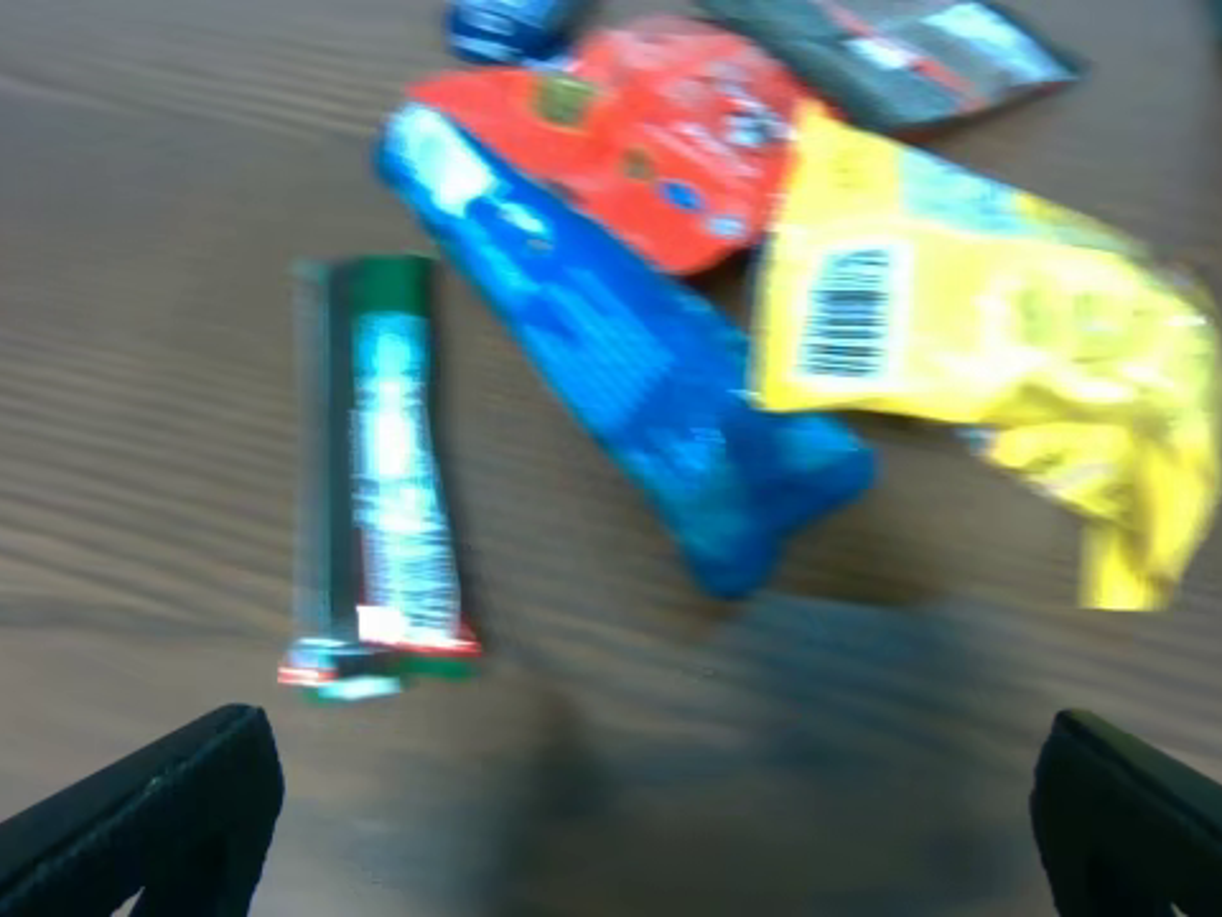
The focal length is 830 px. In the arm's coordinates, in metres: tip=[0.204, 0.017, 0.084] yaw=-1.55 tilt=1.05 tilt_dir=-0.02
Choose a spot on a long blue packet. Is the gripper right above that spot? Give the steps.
Long blue packet: pixel (742, 472)
Where the gripper would land: (614, 871)
Error right in the picture ≈ 0.027 m
Error up in the picture ≈ 0.082 m
Picture right, in the arm's axes = (cos(yaw), sin(yaw)) = (cos(-1.55), sin(-1.55)) = (0.021, -1.000)
Picture up, in the arm's axes = (-sin(yaw), cos(yaw)) = (1.000, 0.021)
Move = error right · picture right + error up · picture up = 0.027 · (0.021, -1.000) + 0.082 · (1.000, 0.021) = (0.083, -0.025) m
Target = tip + move = (0.204, 0.017) + (0.083, -0.025) = (0.287, -0.008) m
Distance to move = √(0.083² + (-0.025)²) = 0.087 m
Lined up (within 0.02 m)? 0.087 ≥ 0.02, so no
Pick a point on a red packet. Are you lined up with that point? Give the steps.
Red packet: pixel (647, 128)
Where the gripper would land: (614, 871)
Error right in the picture ≈ 0.003 m
Error up in the picture ≈ 0.183 m
Picture right, in the arm's axes = (cos(yaw), sin(yaw)) = (cos(-1.55), sin(-1.55)) = (0.021, -1.000)
Picture up, in the arm's axes = (-sin(yaw), cos(yaw)) = (1.000, 0.021)
Move = error right · picture right + error up · picture up = 0.003 · (0.021, -1.000) + 0.183 · (1.000, 0.021) = (0.183, 0.001) m
Target = tip + move = (0.204, 0.017) + (0.183, 0.001) = (0.387, 0.018) m
Distance to move = √(0.183² + 0.001²) = 0.183 m
Lined up (within 0.02 m)? 0.183 ≥ 0.02, so no
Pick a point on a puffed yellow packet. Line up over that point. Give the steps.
Puffed yellow packet: pixel (968, 309)
Where the gripper would land: (614, 871)
Error right in the picture ≈ 0.078 m
Error up in the picture ≈ 0.112 m
Picture right, in the arm's axes = (cos(yaw), sin(yaw)) = (cos(-1.55), sin(-1.55)) = (0.021, -1.000)
Picture up, in the arm's axes = (-sin(yaw), cos(yaw)) = (1.000, 0.021)
Move = error right · picture right + error up · picture up = 0.078 · (0.021, -1.000) + 0.112 · (1.000, 0.021) = (0.114, -0.076) m
Target = tip + move = (0.204, 0.017) + (0.114, -0.076) = (0.318, -0.059) m
Distance to move = √(0.114² + (-0.076)²) = 0.137 m
Lined up to begin with (within 0.02 m)? 0.137 ≥ 0.02, so no
